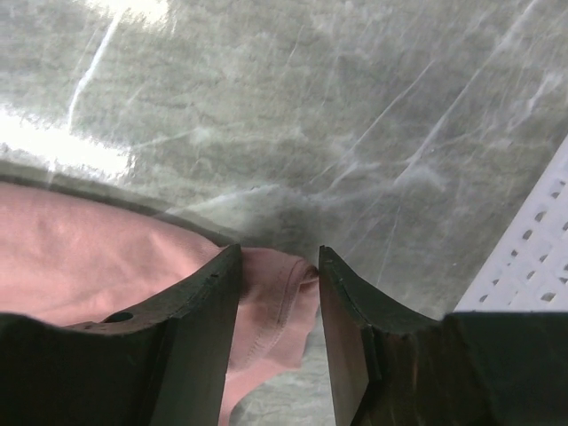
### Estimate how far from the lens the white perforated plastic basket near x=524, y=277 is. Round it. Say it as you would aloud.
fifteen centimetres

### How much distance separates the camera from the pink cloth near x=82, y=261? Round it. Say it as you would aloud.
fourteen centimetres

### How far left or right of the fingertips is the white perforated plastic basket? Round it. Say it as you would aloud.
right eleven centimetres

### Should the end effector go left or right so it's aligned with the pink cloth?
left

